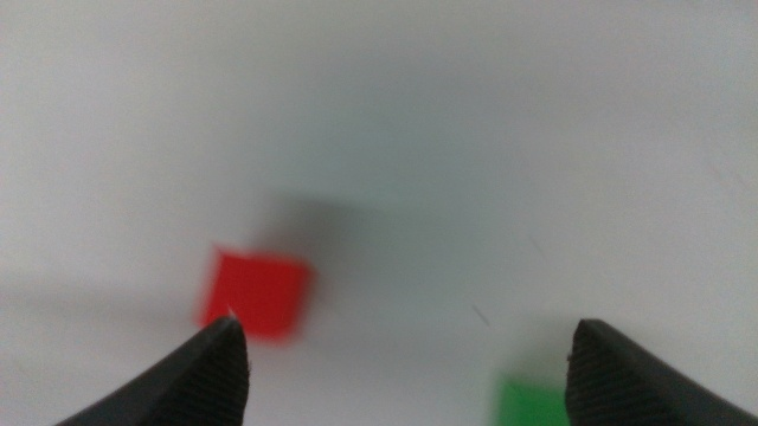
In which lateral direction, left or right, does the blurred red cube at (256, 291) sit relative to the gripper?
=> left
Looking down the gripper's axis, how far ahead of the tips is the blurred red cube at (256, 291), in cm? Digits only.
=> 15.8
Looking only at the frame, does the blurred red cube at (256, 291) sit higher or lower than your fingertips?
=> higher
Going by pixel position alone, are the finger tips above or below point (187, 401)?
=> above
